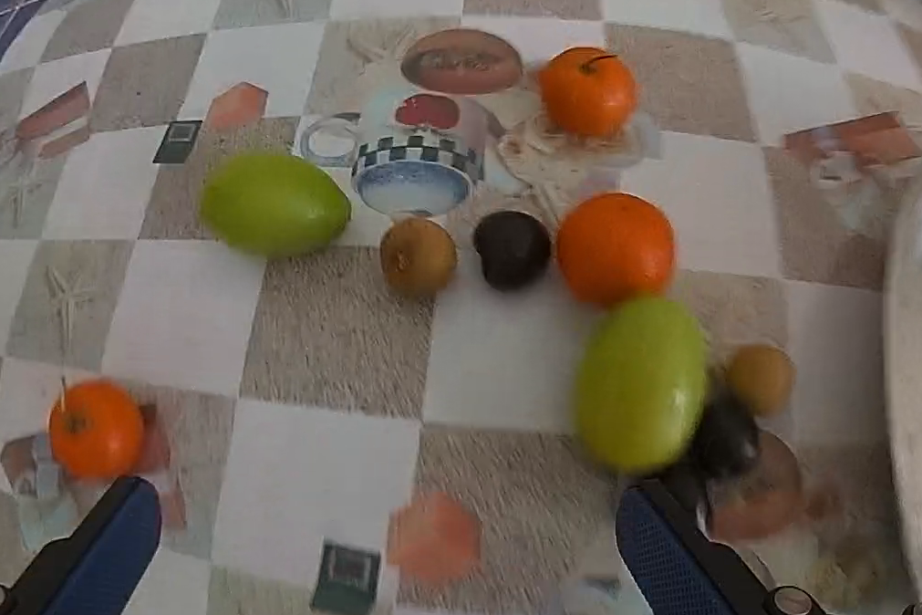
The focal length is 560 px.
Q: Which way would a fan aimed from the oval green fruit at (645, 372) at the kiwi-brown fruit at (417, 253) push the air, right or left as seen by the camera?
A: left
Q: Suppose this picture is shown in a mirrored, selfie-style preview. Does the oval green fruit at (645, 372) appear on the left or right side of the kiwi-brown fruit at (417, 253)?
A: left
